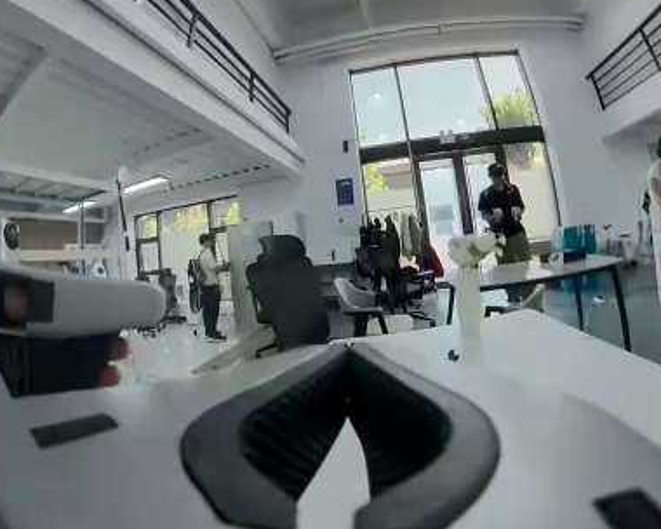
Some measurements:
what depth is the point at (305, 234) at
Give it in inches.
around 175.0 inches

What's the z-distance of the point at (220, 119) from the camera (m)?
around 2.187 metres

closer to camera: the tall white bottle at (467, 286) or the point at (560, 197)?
the tall white bottle at (467, 286)

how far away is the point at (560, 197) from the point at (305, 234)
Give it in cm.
around 433.3 centimetres

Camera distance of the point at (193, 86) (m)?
around 1.800 metres

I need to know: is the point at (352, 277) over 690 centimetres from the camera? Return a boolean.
false

